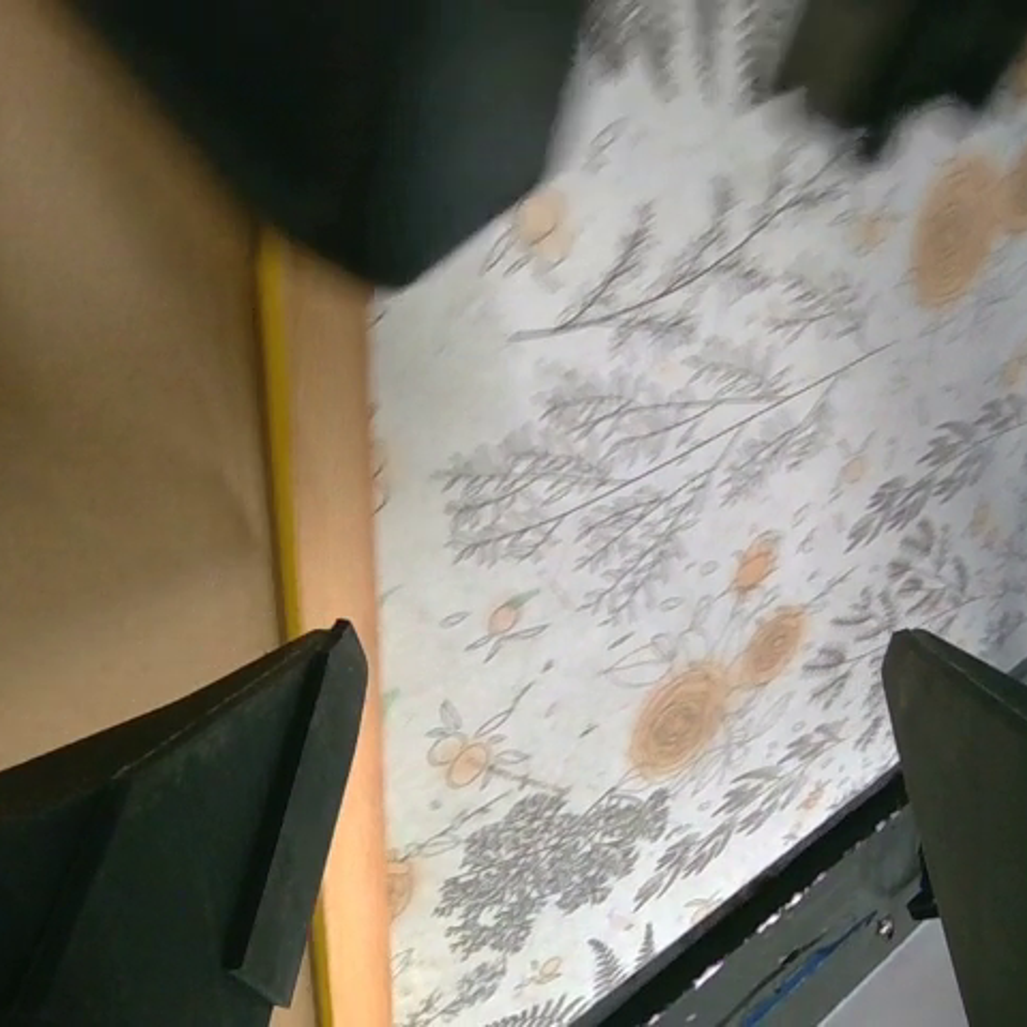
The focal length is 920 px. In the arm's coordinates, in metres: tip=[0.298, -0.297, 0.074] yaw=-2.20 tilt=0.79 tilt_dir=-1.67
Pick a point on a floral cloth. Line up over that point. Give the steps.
Floral cloth: at (809, 401)
Going straight down, the gripper lands at: (418, 496)
Gap right in the picture ≈ 0.124 m
Gap up in the picture ≈ -0.009 m, after correcting for the viewing angle (in raw pixels, the point is above the landing spot)
Picture right, in the arm's axes = (cos(yaw), sin(yaw)) = (cos(-2.20), sin(-2.20)) = (-0.589, -0.808)
Picture up, in the arm's axes = (-sin(yaw), cos(yaw)) = (0.808, -0.589)
Move = gap right × picture right + gap up × picture up = 0.124 × (-0.589, -0.808) + (-0.009) × (0.808, -0.589) = (-0.080, -0.095) m
New position = tip + move = (0.298, -0.297) + (-0.080, -0.095) = (0.218, -0.392) m
Distance to move = √((-0.080)² + (-0.095)²) = 0.124 m
Already lined up (within 0.02 m)? 0.124 ≥ 0.02, so no
